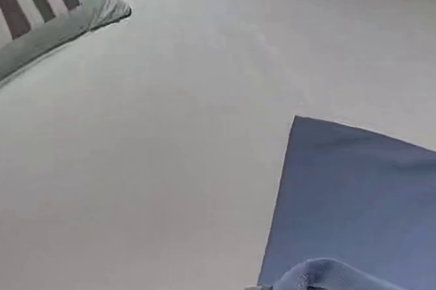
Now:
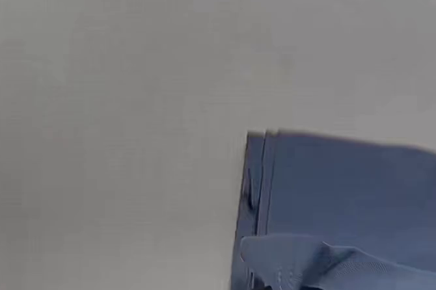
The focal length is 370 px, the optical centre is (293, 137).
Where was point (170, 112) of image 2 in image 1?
out of view
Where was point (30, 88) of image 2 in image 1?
out of view
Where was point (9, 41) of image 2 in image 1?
out of view
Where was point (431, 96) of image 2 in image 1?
out of view
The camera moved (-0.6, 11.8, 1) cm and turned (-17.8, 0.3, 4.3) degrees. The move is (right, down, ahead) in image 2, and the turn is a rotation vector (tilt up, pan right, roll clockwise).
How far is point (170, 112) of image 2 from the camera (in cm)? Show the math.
Match in image 1: out of view, so can't triangulate
Estimated depth ~ 20.5 cm
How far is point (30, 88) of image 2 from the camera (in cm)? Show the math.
Match in image 1: out of view, so can't triangulate
Estimated depth ~ 20.2 cm
